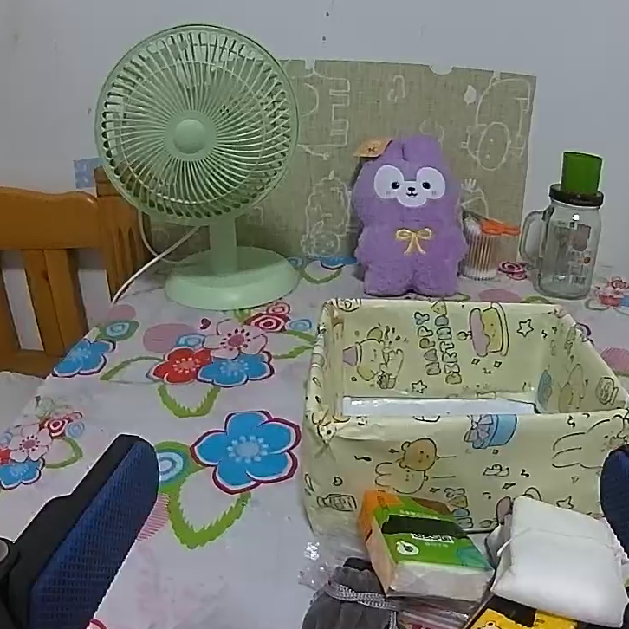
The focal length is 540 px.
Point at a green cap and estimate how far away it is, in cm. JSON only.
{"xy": [580, 168], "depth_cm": 61.9}
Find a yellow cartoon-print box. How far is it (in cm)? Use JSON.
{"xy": [378, 348], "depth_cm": 42.0}
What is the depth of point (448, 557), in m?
0.23
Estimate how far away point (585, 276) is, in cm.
65.7
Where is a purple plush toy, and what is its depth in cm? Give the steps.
Location: (411, 243)
Opposite edges: (361, 219), (460, 214)
Apparent size = √((460 − 361)² + (219 − 214)²) = 99 px
Real size ≈ 12.5 cm
Depth = focal length × real size ÷ apparent size = 540 × 12.5 ÷ 99 = 68.2 cm
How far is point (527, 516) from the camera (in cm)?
27.4
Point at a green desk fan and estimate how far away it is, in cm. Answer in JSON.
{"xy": [195, 110], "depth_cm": 47.6}
